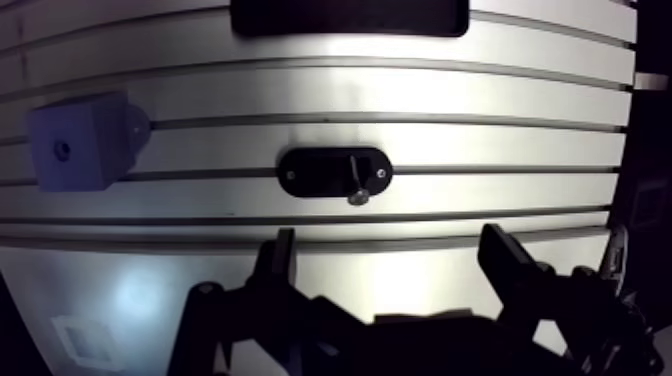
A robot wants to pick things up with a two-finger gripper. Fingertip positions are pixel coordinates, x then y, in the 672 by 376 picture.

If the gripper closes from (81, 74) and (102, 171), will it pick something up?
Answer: No

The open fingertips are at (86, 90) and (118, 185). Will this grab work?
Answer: Yes

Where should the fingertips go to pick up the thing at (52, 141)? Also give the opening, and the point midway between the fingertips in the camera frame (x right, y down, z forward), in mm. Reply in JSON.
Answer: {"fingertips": [[90, 90], [113, 186]], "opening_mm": 89, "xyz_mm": [-192, -46, 293]}

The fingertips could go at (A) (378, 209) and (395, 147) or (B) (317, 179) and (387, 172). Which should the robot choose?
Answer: B

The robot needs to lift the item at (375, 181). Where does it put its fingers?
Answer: [[310, 214], [316, 124]]

